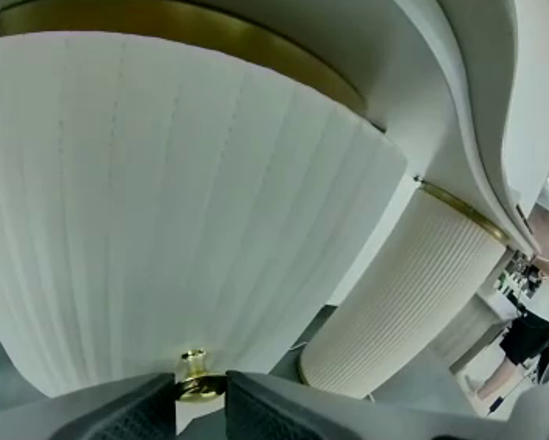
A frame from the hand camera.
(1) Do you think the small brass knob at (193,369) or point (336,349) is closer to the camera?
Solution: That's the small brass knob at (193,369).
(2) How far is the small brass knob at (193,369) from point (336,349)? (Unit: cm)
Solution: That's roughly 76.0 cm.
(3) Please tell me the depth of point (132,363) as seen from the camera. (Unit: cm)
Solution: I'd estimate 7.3 cm.
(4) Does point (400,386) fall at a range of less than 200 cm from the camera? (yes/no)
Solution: Yes.
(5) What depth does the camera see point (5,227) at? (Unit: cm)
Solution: 4.0 cm from the camera.
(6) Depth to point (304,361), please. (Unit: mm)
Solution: The camera is 801 mm from point (304,361).
